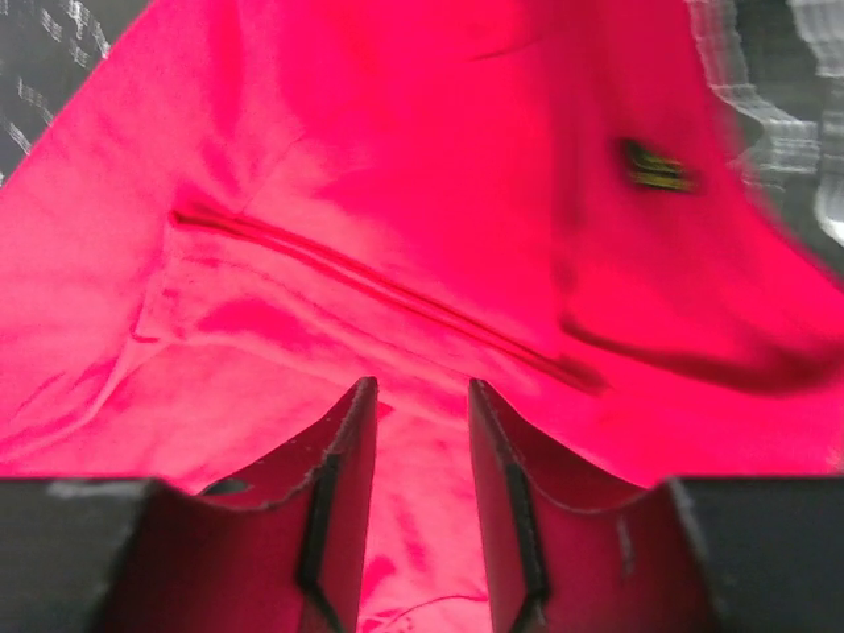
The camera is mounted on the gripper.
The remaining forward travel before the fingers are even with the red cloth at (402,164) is 6.6 cm.
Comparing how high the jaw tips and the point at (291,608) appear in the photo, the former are higher.
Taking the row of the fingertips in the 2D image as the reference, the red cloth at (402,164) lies above it.
